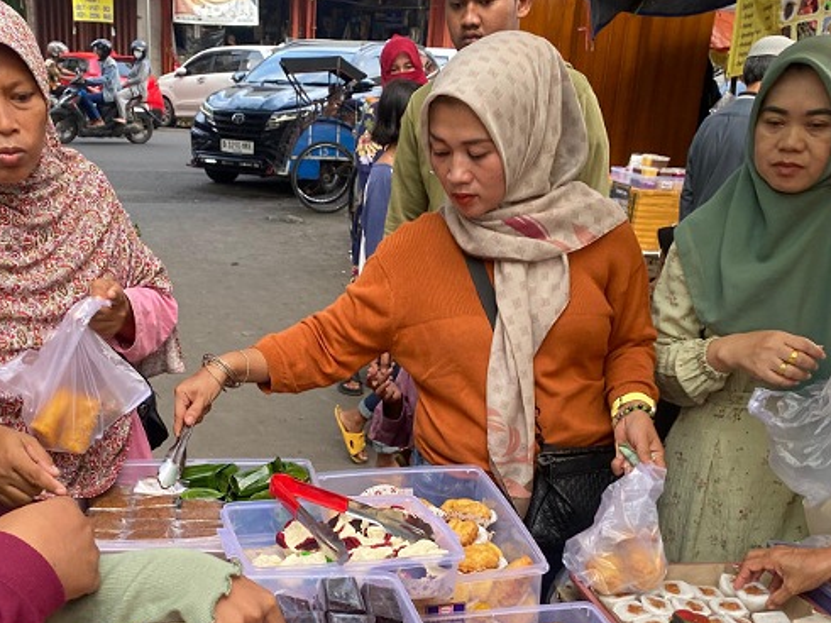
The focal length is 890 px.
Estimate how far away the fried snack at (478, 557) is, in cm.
186.6
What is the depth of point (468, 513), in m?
2.049
